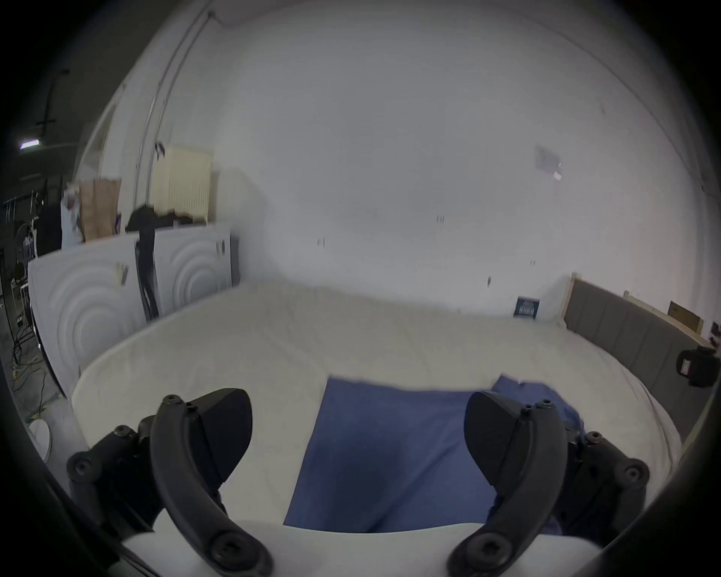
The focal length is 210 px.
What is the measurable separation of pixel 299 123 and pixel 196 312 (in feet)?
3.915

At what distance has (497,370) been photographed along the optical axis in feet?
1.839

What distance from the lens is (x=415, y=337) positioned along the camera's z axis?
758 millimetres

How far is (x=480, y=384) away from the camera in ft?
1.644

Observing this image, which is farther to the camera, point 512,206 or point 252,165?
point 252,165

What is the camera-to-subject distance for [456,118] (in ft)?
2.813

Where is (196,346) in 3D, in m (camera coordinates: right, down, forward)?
(-0.501, 0.173, 0.512)

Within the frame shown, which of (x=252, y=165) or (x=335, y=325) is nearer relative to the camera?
(x=335, y=325)

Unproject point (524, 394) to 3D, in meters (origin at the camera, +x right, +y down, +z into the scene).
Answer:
(0.432, 0.276, 0.412)

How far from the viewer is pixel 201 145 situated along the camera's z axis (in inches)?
46.10

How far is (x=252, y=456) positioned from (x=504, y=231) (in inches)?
53.74

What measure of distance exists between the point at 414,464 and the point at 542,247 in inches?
51.38

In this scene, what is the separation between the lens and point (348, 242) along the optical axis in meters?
1.171

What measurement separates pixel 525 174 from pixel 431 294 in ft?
3.017

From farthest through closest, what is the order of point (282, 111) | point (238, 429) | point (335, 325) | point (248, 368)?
point (282, 111) → point (335, 325) → point (248, 368) → point (238, 429)

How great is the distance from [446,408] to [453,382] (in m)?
0.115

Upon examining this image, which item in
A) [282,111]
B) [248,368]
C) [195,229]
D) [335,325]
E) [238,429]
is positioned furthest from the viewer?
[282,111]

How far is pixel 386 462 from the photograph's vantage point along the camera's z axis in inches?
11.60

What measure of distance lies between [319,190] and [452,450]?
1.265 meters

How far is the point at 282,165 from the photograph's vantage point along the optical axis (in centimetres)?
111.8

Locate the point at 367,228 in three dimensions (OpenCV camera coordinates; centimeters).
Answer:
(3.6, -33.3, 113.1)

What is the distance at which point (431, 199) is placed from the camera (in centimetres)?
102.6
